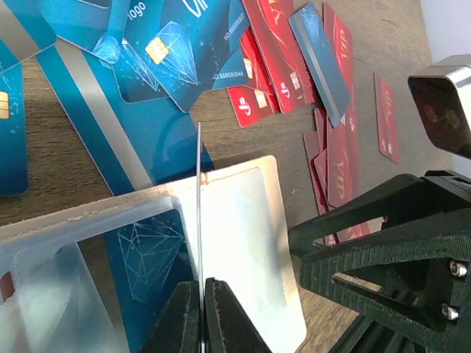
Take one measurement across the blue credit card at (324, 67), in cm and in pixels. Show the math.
True size ~ 8.5 cm
Endpoints: (301, 9), (343, 115)
Size in the image = sqrt((343 - 301)**2 + (115 - 9)**2) = 114 px
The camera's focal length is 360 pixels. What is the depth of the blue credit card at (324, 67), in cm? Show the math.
Distance from the camera = focal length * true size / size in the image = 360 * 8.5 / 114 = 26.8 cm
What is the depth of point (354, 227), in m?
0.270
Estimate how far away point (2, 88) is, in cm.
10.7
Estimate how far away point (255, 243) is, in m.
0.178
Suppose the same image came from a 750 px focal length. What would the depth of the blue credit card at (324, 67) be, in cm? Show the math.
Distance from the camera = focal length * true size / size in the image = 750 * 8.5 / 114 = 55.9 cm
